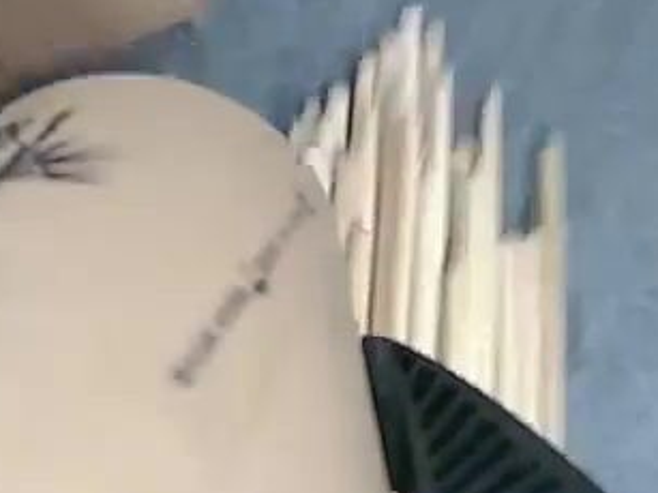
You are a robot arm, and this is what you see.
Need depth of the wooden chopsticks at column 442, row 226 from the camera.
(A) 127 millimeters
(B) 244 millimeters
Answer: (B)
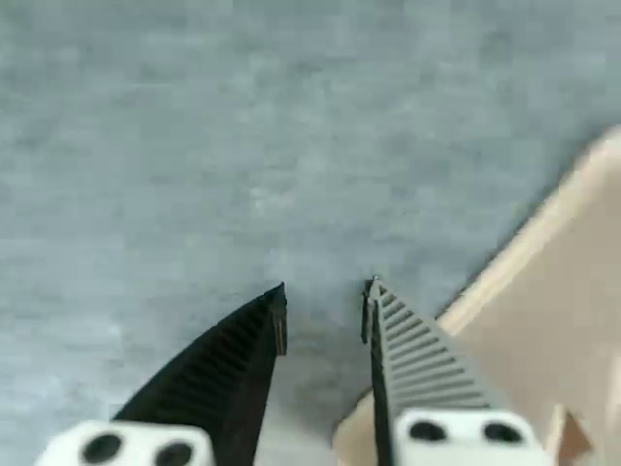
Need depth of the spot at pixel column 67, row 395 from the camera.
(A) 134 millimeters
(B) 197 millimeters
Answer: (A)
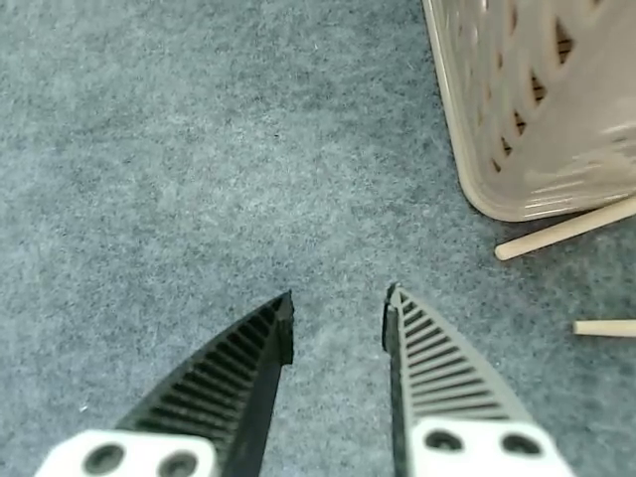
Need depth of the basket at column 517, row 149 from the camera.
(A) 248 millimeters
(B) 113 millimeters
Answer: (B)
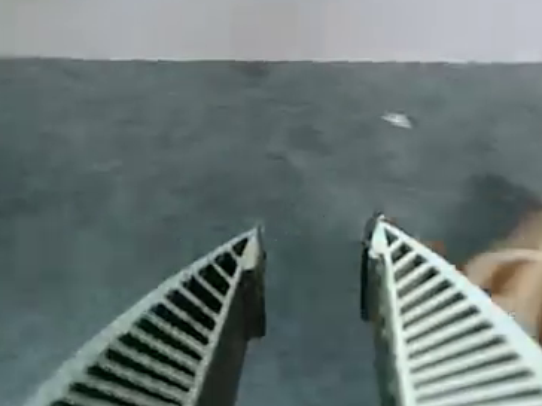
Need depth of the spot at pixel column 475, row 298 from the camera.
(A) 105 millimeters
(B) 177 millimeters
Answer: (A)
